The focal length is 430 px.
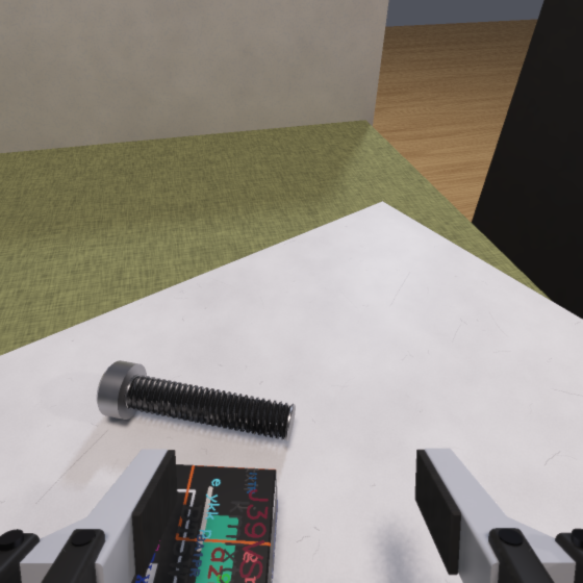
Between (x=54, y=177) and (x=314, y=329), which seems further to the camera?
(x=54, y=177)

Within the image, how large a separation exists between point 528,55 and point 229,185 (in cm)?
47.5

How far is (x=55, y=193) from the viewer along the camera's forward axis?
443 millimetres

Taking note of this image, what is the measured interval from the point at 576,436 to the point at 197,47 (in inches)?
20.17

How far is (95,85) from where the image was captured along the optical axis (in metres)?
0.493

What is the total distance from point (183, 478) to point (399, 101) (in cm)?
282.9

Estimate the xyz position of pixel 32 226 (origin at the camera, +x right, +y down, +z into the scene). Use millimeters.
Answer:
(-237, -60, 397)

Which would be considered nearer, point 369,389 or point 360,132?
point 369,389

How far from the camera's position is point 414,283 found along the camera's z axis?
13.28 inches

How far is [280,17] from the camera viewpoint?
494 millimetres

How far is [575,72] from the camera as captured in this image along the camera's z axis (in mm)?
537

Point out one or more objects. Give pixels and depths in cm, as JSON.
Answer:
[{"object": "bolt", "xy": [188, 402], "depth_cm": 22.9}]

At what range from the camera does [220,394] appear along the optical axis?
0.768 ft

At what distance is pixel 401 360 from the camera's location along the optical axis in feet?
0.918

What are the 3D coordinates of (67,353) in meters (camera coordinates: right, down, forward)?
(-0.147, 0.041, 0.283)

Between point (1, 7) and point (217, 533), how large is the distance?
1.725 ft

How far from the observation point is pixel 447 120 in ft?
7.876

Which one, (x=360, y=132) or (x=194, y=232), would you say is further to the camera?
(x=360, y=132)
